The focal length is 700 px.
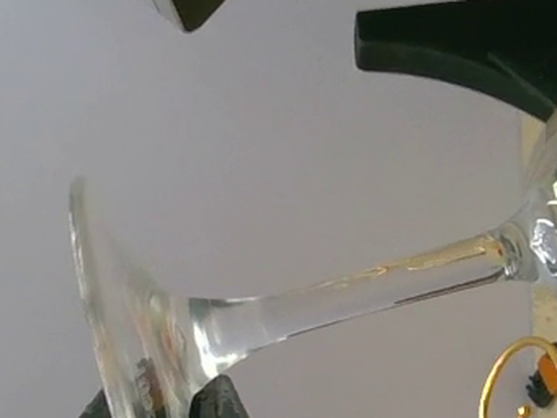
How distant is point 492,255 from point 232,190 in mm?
678

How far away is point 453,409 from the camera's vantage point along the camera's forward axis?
0.77 metres

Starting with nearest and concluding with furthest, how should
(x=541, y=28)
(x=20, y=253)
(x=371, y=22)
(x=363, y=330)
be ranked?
(x=541, y=28) < (x=371, y=22) < (x=20, y=253) < (x=363, y=330)

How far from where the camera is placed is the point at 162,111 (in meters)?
0.81

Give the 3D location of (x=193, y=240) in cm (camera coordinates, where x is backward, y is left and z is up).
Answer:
(-76.0, 9.4, -3.6)

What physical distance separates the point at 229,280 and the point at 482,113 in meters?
0.44

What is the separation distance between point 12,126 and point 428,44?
631mm

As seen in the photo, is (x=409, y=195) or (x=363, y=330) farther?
(x=409, y=195)

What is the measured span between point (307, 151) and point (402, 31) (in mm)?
657

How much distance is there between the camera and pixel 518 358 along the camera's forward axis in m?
0.83

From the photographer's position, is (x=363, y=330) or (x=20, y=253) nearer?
(x=20, y=253)

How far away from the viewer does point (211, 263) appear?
755 millimetres

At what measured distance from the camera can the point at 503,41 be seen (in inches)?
7.41

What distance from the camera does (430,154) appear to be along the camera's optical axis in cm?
91.6

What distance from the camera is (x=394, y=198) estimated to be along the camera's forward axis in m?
0.87

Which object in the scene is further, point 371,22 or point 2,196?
point 2,196

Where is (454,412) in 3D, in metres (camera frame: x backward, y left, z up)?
(-0.771, -0.192, -0.224)

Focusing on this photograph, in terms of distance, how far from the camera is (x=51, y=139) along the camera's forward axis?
2.453 ft

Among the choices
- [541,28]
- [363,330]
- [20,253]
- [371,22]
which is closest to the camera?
[541,28]

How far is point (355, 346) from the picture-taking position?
0.77 m

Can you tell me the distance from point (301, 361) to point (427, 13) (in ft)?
1.91

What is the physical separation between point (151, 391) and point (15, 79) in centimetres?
73.5

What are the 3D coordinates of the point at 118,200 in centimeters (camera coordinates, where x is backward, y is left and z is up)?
(-74.9, 17.4, 0.9)
